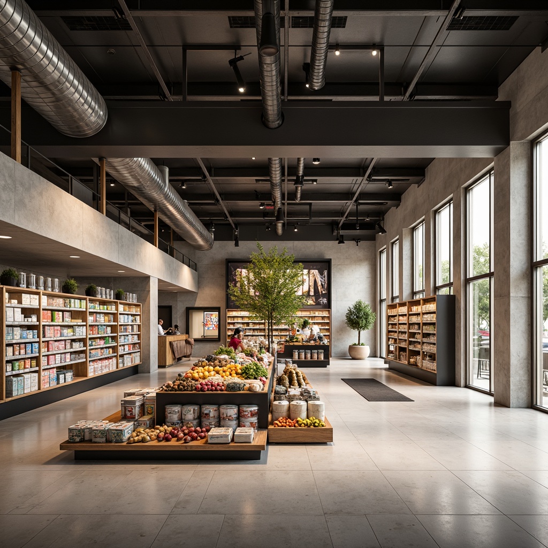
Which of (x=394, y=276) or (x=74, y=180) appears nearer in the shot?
(x=74, y=180)

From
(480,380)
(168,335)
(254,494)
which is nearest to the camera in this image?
(254,494)

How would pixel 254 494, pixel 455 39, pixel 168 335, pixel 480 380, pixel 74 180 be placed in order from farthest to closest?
pixel 168 335 → pixel 480 380 → pixel 74 180 → pixel 455 39 → pixel 254 494

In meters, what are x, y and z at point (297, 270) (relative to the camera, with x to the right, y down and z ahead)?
(0.73, -0.11, 15.51)

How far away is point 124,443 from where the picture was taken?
532 cm

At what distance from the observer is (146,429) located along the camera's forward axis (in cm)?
564

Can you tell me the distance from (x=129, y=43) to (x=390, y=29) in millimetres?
3841

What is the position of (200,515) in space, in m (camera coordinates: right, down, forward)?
(-0.56, 1.85, 3.78)

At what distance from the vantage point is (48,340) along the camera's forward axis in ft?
30.2

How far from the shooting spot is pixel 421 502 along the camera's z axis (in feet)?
13.3

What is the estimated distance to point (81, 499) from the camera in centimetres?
412

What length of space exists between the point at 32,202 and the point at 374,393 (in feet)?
24.3

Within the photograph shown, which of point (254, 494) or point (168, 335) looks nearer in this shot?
point (254, 494)

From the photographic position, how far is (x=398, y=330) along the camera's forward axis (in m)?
15.9

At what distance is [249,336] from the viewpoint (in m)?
21.1

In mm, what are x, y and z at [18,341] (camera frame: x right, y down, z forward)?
(-4146, 1098, 8016)

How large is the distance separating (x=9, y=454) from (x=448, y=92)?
28.6 feet

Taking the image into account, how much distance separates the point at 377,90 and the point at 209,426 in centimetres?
638

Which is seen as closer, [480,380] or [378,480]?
[378,480]

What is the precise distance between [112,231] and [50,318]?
237cm

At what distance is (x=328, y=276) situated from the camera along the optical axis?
70.3 ft

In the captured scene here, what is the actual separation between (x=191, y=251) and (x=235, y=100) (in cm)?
1421

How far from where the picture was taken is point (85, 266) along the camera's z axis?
1146 cm
